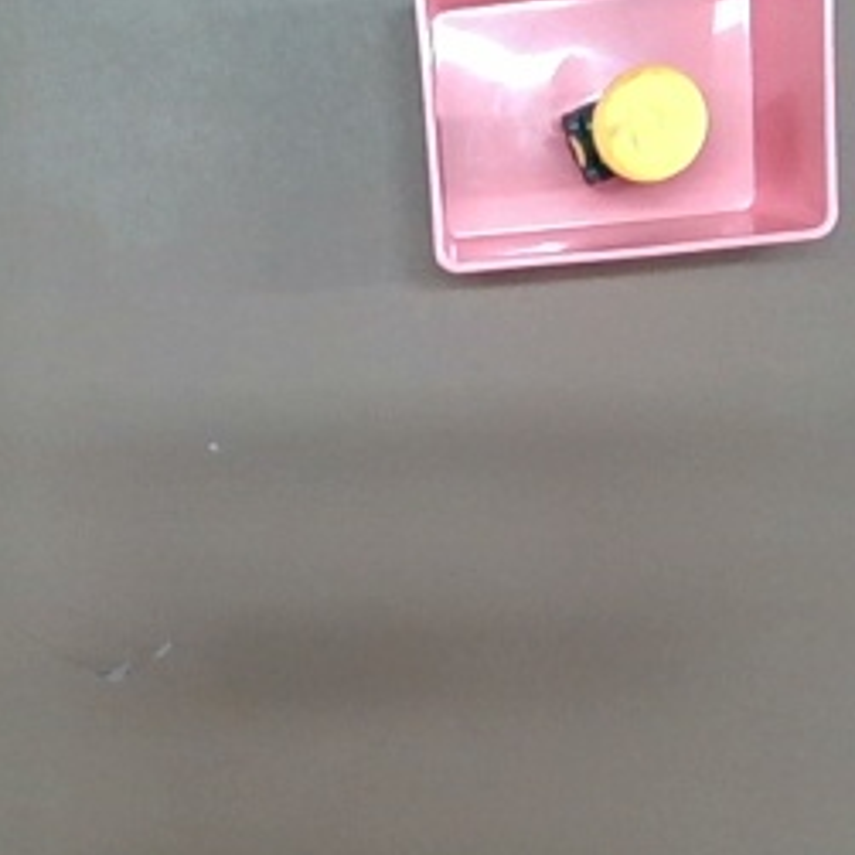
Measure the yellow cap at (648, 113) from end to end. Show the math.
True size: about 3.9 cm
Opposite edges: (648, 66), (648, 182)
Size in pixels = 182 - 66 = 116 px
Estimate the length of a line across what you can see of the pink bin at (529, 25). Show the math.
True size: about 15.2 cm
Opposite edges: (428, 116), (832, 76)
Size in pixels = sqrt((832 - 428)^2 + (116 - 76)^2) = 406 px
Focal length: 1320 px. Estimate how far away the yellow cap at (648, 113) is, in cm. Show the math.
Depth = focal length * true size / size in pixels = 1320 * 3.9 / 116 = 44.4 cm
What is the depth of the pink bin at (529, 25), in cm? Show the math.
Depth = focal length * true size / size in pixels = 1320 * 15.2 / 406 = 49.4 cm
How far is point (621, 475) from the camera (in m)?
0.562
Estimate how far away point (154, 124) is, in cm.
53.3
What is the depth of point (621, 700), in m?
0.585
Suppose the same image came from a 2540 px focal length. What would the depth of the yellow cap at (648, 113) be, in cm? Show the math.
Depth = focal length * true size / size in pixels = 2540 * 3.9 / 116 = 85.4 cm
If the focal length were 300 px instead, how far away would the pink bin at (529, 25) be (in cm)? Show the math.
Depth = focal length * true size / size in pixels = 300 * 15.2 / 406 = 11.2 cm
